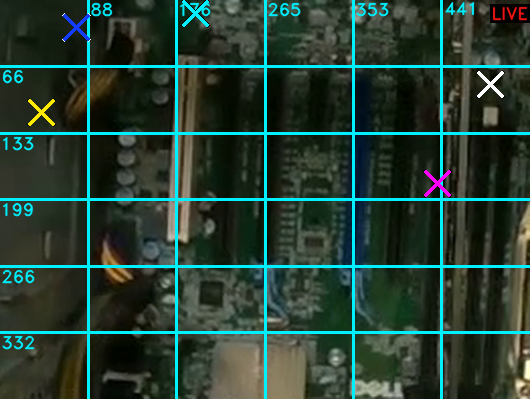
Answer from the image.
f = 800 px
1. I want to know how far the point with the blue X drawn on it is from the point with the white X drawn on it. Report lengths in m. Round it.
0.19
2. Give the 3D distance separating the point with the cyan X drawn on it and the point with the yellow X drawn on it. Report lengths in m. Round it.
0.10
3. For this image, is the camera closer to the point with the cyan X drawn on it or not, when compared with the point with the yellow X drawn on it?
no
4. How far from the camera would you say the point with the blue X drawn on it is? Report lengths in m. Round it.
0.35
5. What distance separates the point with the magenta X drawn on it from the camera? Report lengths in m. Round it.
0.38
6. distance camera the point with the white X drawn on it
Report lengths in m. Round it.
0.37
